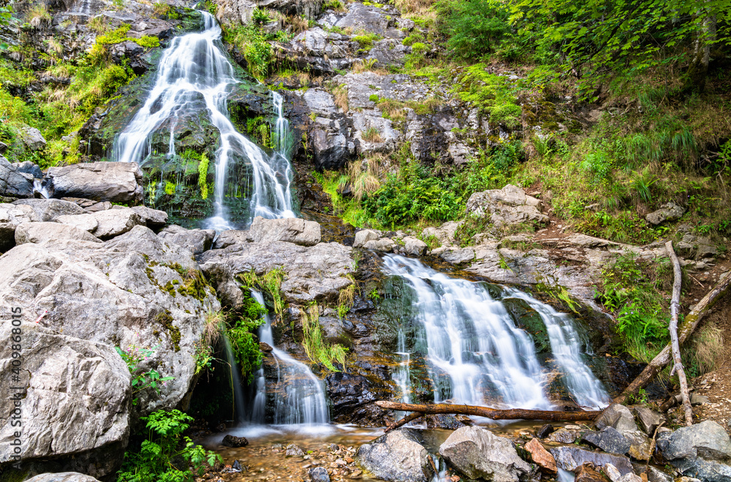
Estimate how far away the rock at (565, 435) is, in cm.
394.7
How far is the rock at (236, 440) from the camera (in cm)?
374.6
